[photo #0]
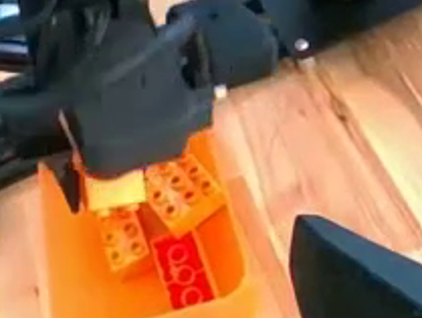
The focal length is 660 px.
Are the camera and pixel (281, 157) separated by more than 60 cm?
no
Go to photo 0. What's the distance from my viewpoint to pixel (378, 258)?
approximately 9.4 cm
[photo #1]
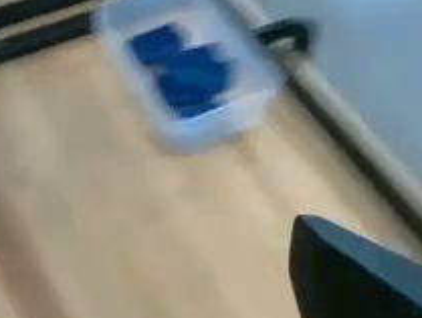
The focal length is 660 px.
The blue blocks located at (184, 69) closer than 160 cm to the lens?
yes
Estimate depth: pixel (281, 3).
approximately 216.0 cm
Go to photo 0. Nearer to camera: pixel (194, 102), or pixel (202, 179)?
pixel (194, 102)
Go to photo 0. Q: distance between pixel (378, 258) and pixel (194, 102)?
approximately 18.2 cm
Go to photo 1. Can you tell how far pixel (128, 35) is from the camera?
approximately 74.0 cm
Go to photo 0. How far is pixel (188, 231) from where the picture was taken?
approximately 45.4 cm
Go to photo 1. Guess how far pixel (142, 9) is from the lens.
approximately 74.2 cm
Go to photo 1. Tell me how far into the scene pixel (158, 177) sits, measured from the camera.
approximately 65.9 cm
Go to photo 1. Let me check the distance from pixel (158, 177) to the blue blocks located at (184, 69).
approximately 13.0 cm
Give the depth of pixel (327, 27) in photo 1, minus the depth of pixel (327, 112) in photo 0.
162.3 cm
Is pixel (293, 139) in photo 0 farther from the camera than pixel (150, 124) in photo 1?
no
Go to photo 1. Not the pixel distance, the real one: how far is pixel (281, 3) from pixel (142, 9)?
approximately 148.5 cm
